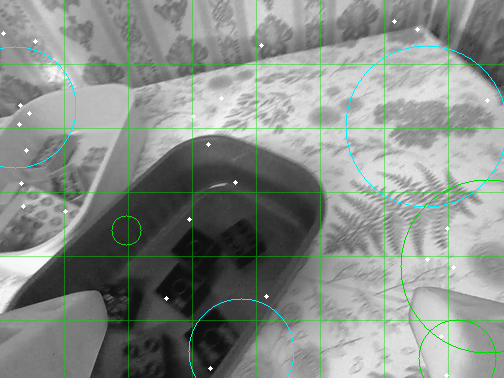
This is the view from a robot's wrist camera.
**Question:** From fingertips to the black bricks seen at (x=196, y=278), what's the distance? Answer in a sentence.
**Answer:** The gap between the jaw tips and the black bricks seen at (x=196, y=278) is about 17.8cm.

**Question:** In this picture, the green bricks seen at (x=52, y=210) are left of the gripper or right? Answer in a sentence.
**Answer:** Aligning the TCP with the green bricks seen at (x=52, y=210) requires a shift to the left.

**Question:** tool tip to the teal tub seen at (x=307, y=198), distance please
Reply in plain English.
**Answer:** Straight-line range from the fingertips to the teal tub seen at (x=307, y=198): 18.2cm.

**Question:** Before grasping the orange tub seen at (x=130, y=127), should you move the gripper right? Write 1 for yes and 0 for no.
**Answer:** 0

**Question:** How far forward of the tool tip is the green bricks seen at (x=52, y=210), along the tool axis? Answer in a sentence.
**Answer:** Along where the gripper points, the separation between its tips and the green bricks seen at (x=52, y=210) is 21.1cm.

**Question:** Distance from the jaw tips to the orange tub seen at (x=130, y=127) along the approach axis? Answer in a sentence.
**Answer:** To be level with the orange tub seen at (x=130, y=127), the gripper must still advance 28.6cm.

